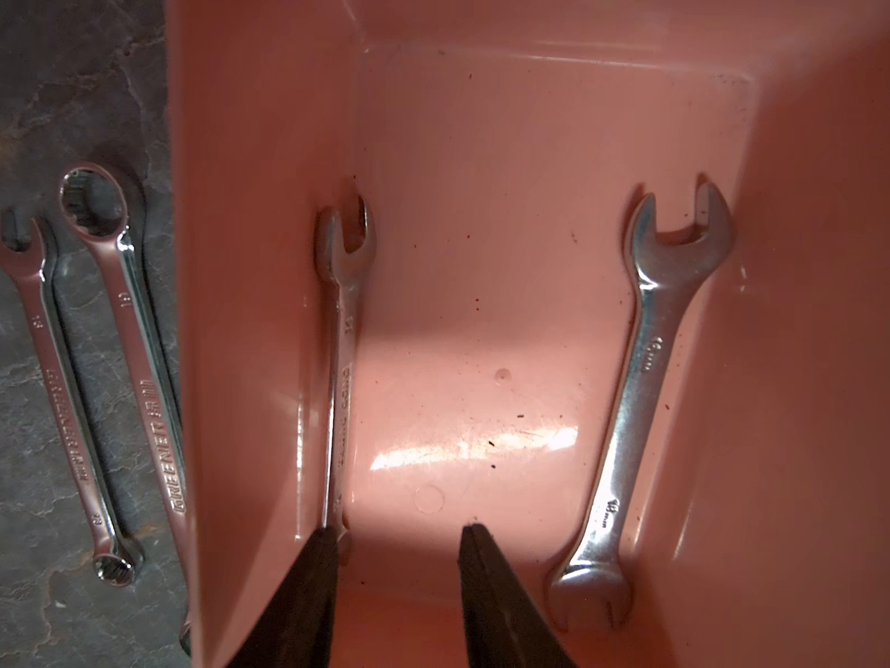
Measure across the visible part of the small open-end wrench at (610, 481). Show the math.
Physical span ≈ 15.4 cm
Edges: (570, 627), (677, 245)
Span in the image = √((677 − 570)² + (627 − 245)²) = 397 px
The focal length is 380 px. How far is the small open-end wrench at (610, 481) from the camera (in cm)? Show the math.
Distance from the camera = focal length × physical span ÷ span in the image = 380 × 15.4 ÷ 397 = 14.7 cm
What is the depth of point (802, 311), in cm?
10.4
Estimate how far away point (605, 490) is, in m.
0.150
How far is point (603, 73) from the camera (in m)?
0.123
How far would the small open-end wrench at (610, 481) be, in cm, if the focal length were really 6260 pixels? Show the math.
Distance from the camera = focal length × physical span ÷ span in the image = 6260 × 15.4 ÷ 397 = 242.8 cm
